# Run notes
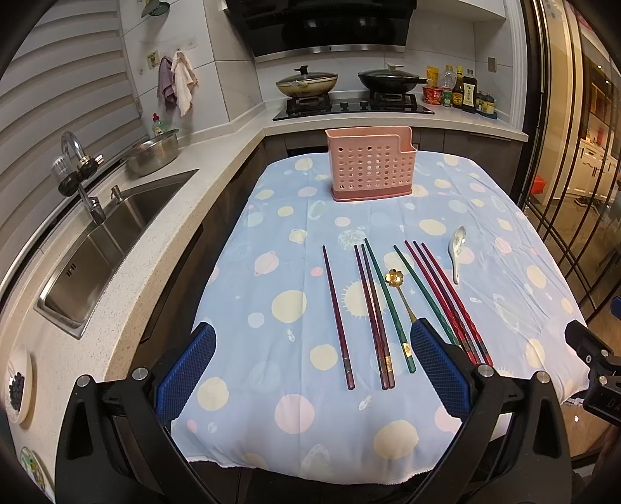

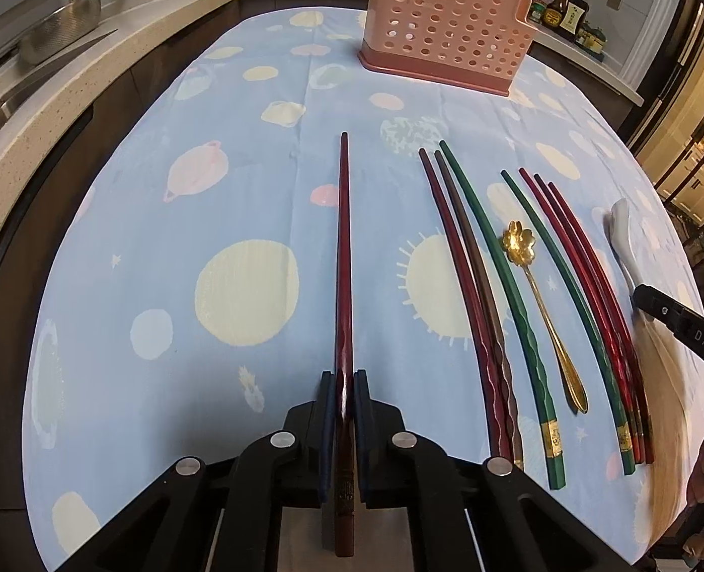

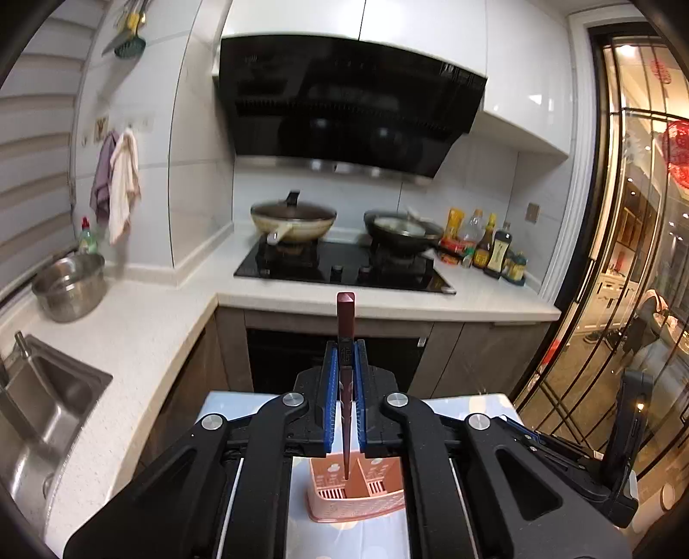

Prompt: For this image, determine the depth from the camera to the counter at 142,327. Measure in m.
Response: 0.487 meters

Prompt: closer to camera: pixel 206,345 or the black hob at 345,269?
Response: pixel 206,345

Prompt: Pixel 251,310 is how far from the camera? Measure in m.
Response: 0.733 meters

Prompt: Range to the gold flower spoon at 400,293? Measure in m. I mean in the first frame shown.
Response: 0.322 meters

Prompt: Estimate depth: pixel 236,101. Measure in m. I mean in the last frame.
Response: 0.712 meters

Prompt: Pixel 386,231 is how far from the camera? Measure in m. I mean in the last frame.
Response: 0.913 meters

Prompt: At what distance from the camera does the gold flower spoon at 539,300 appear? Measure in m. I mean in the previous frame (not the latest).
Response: 0.158 meters

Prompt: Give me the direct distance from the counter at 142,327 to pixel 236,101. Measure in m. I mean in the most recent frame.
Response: 0.772 meters

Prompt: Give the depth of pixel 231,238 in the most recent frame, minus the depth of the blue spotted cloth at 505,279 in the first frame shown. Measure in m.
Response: 0.800 meters

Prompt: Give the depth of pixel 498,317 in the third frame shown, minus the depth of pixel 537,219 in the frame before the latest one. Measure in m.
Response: 0.628 meters

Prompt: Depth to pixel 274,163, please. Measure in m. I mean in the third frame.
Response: 1.048 meters

